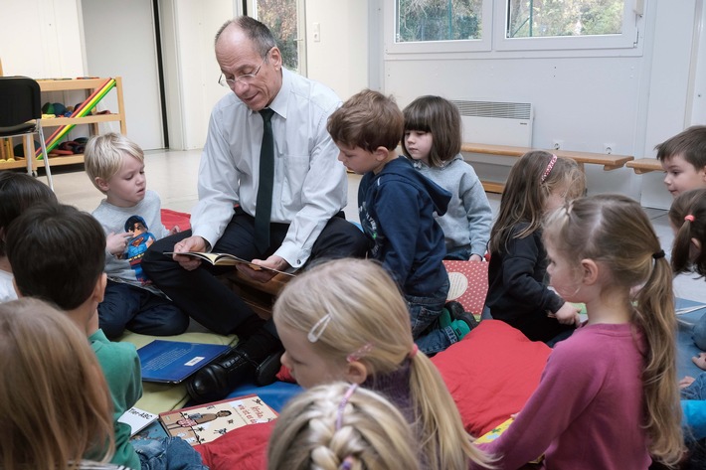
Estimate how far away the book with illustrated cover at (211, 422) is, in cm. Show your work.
Opposite edges: (166, 431), (272, 409)
Actual size: about 32.0 cm
Size in the image = sqrt((272 - 166)^2 + (431 - 409)^2) = 108 px
Focal length: about 670 px
Distance from the camera = focal length * actual size / size in the image = 670 * 32.0 / 108 = 198.5 cm
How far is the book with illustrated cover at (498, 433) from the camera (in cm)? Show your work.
Opposite edges: (506, 419), (538, 464)
Actual size: about 14.2 cm
Size in the image = sqrt((538 - 506)^2 + (464 - 419)^2) = 55 px
Distance from the camera = focal length * actual size / size in the image = 670 * 14.2 / 55 = 173.0 cm
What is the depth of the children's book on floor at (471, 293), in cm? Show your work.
Opposite edges: (478, 262), (478, 321)
Actual size: about 24.3 cm
Size in the image = 321 - 262 = 59 px
Distance from the camera = focal length * actual size / size in the image = 670 * 24.3 / 59 = 275.9 cm
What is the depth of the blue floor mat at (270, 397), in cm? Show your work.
Opposite edges: (227, 397), (301, 390)
Actual size: about 24.3 cm
Size in the image = sqrt((301 - 227)^2 + (397 - 390)^2) = 74 px
Distance from the camera = focal length * actual size / size in the image = 670 * 24.3 / 74 = 220.0 cm
